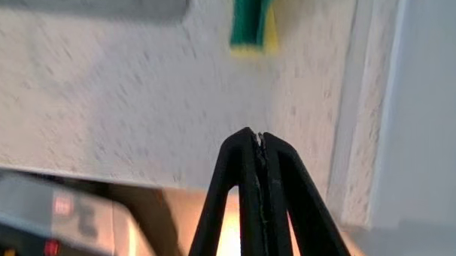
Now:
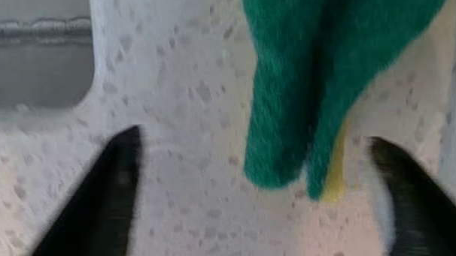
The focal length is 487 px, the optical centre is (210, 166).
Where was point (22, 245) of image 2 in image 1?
[139, 82]
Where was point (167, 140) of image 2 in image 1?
[216, 38]
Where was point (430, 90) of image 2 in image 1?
[340, 31]
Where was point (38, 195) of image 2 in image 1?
[152, 58]
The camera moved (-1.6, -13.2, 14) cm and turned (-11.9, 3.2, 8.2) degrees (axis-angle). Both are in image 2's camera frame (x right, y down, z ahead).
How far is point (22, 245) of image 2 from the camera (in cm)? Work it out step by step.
Same point in image 1: (139, 82)
Lens distortion: small
Without the rotation = (139, 82) rotated by (11.9, -3.2, -8.2) degrees = (86, -15)
Parallax in y = -15 - 245 = -260 px
Pixels from centre = -15 - 166 = -181 px
Depth = (focal length × move down - pixels from centre × move ahead) / parallax = (487 × (-13.2) - (-181) × 14) / (-260) = (-6428.4 - (-2534)) / (-260) = -3894.4 / (-260) = 15.0 cm
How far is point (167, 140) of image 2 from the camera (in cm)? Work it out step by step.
Same point in image 1: (216, 38)
Lens distortion: small
Without the rotation = (216, 38) rotated by (11.9, -3.2, -8.2) degrees = (161, -76)
Parallax in y = -76 - 140 = -216 px
Pixels from centre = -76 - 166 = -242 px
Depth = (focal length × move down - pixels from centre × move ahead) / parallax = (487 × (-13.2) - (-242) × 14) / (-216) = (-6428.4 - (-3388)) / (-216) = -3040.4 / (-216) = 14.1 cm
